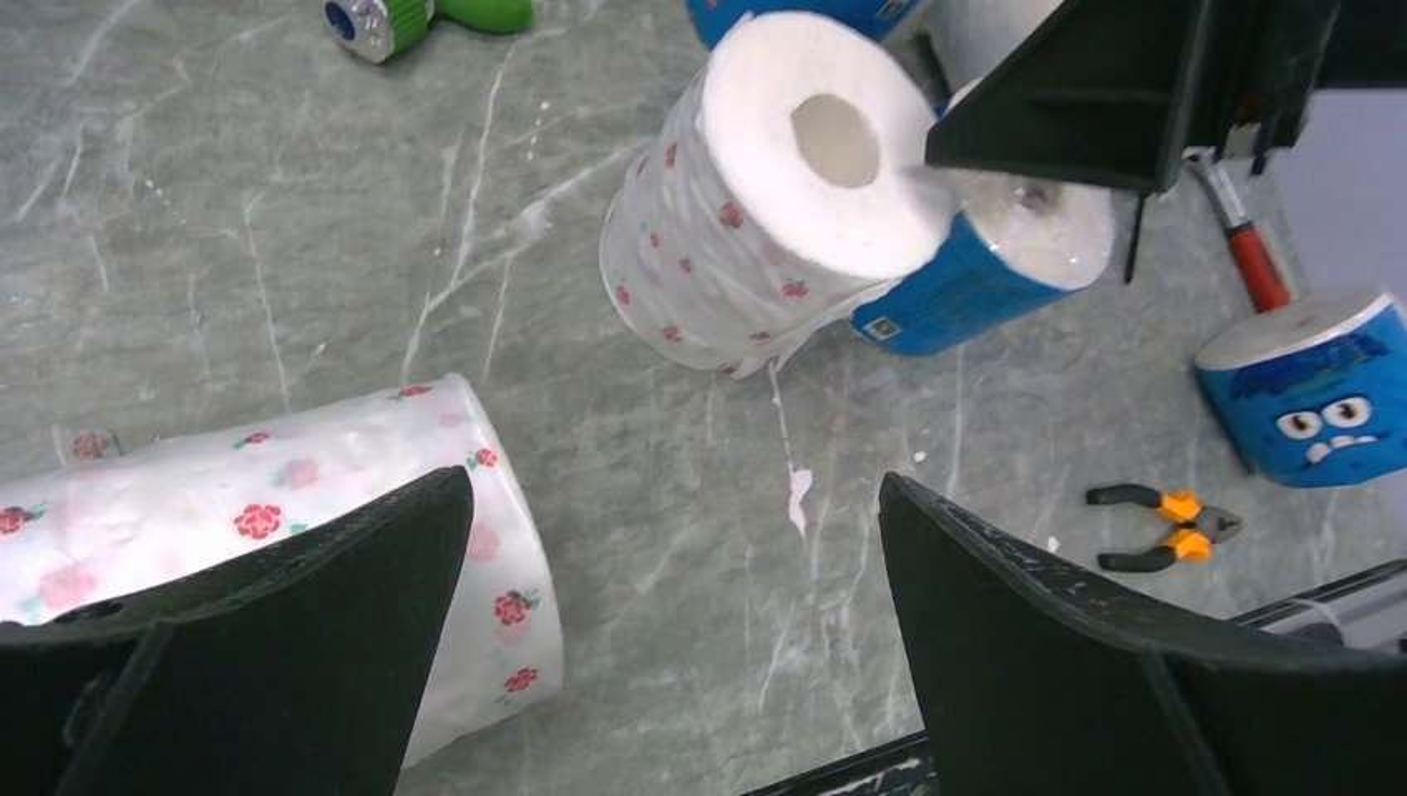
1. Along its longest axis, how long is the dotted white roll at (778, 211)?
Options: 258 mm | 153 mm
153 mm
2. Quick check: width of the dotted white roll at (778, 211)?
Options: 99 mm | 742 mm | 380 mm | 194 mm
99 mm
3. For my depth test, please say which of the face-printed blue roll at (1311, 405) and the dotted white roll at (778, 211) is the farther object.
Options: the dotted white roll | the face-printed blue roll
the face-printed blue roll
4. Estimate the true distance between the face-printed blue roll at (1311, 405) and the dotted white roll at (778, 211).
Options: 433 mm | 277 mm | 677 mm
433 mm
